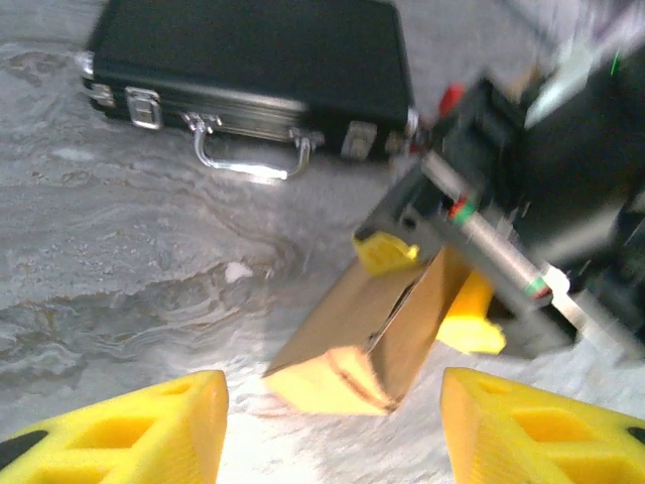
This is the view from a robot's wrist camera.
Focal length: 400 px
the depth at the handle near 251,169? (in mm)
Roughly 369mm.
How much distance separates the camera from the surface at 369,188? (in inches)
Roughly 15.7in.
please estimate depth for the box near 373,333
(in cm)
Roughly 14.7cm.
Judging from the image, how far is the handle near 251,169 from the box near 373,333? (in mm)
Roughly 259mm.
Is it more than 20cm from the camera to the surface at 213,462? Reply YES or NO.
NO.
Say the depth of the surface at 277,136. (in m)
Roughly 0.375m.
